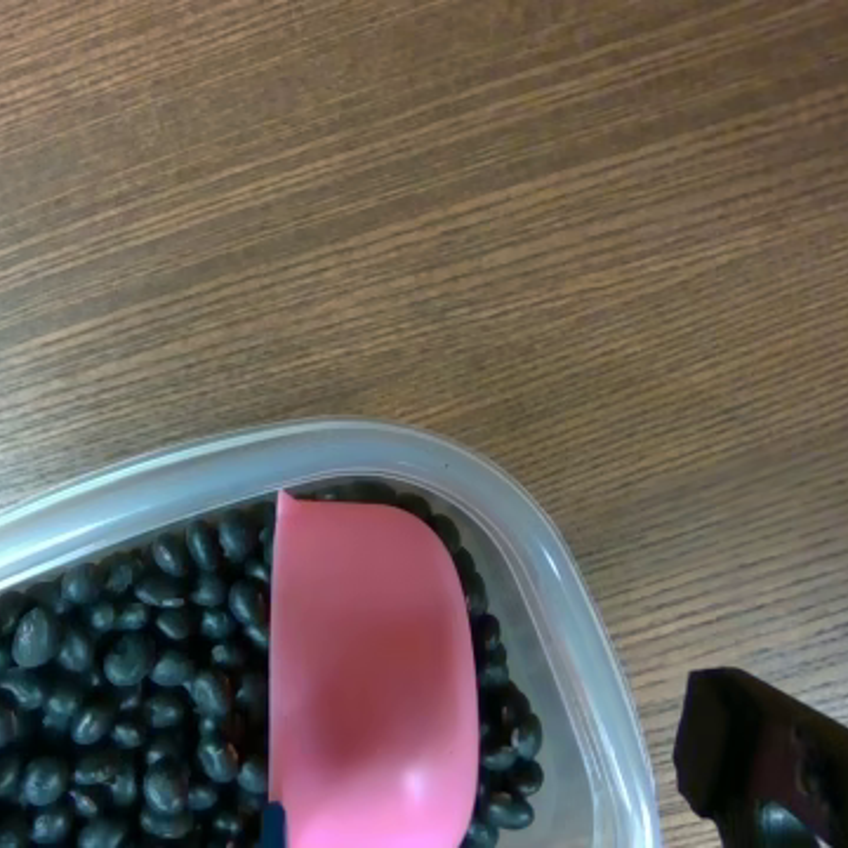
How far would my fingertips travel in a straight line to get to the pink scoop located at (373, 660)? I need it in cm. Answer: 3.7
